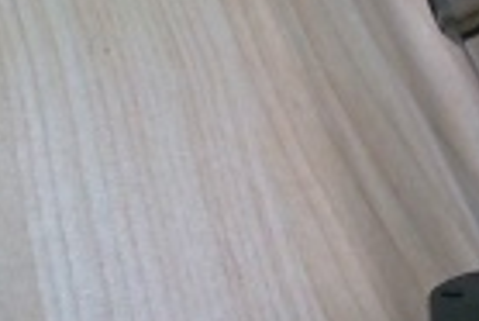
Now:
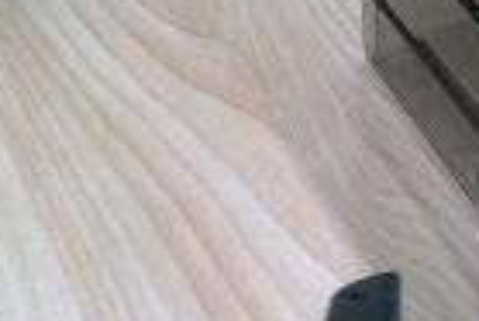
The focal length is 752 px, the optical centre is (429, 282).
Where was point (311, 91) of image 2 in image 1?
out of view
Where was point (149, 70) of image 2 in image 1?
out of view
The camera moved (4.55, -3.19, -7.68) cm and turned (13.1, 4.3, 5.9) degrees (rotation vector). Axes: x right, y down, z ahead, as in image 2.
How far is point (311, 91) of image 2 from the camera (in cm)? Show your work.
In image 1: out of view, so can't triangulate
Estimated depth ≈ 26.9 cm
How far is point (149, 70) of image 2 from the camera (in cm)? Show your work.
In image 1: out of view, so can't triangulate
Estimated depth ≈ 27.2 cm
